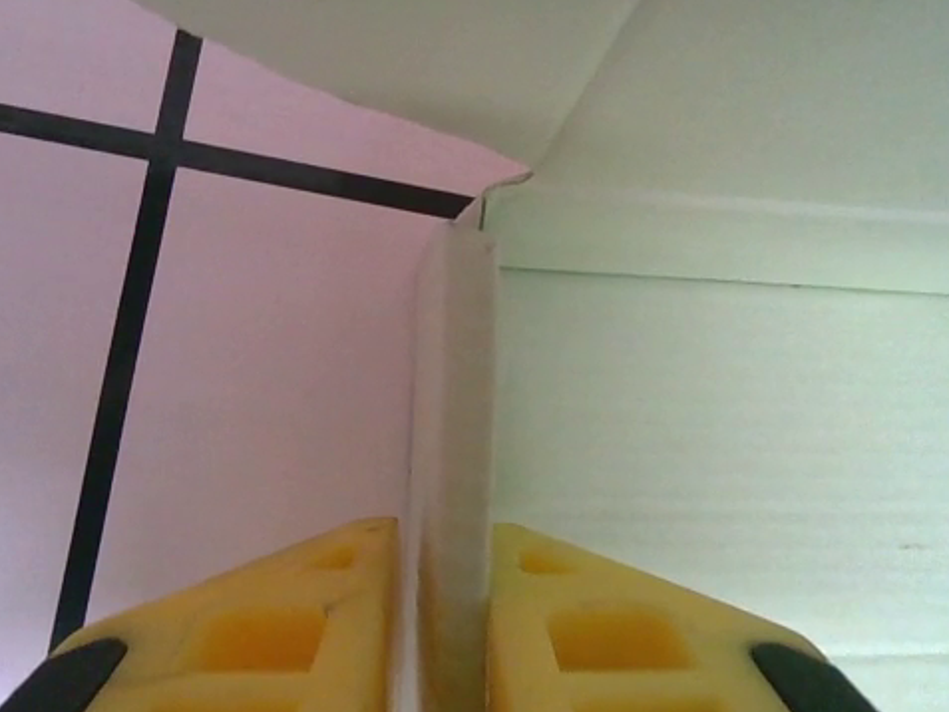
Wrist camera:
Query: you're the gripper. is the paper box at column 458, row 450 less than 4 cm from your fingertips?
Result: yes
